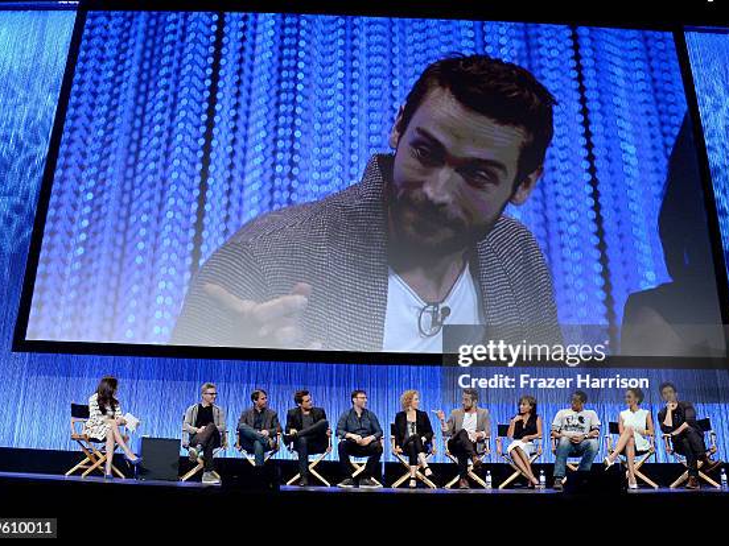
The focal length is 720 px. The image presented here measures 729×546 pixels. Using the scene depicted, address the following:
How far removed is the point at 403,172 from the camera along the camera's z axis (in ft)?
19.6

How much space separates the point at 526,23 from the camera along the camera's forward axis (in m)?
6.51

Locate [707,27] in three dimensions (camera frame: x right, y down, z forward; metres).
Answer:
(3.19, -2.29, 6.71)

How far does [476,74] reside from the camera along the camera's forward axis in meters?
6.27

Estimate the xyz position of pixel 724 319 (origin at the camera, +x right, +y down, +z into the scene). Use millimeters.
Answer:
(2956, 385, 5916)

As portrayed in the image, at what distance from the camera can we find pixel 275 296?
5.79 metres

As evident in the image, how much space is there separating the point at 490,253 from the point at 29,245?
3.91 m

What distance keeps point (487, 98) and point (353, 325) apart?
2245 mm

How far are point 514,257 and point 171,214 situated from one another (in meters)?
2.85

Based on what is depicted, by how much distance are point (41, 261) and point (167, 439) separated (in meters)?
1.92

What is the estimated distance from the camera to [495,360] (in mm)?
5821

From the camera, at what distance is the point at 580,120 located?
246 inches

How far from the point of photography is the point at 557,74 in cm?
636

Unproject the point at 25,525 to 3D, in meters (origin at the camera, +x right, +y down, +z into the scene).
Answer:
(-1.63, 1.21, 3.48)

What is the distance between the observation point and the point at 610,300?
5.84 m

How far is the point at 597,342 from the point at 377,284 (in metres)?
1.82

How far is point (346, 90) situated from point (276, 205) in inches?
46.7

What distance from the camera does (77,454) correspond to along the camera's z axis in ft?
19.7
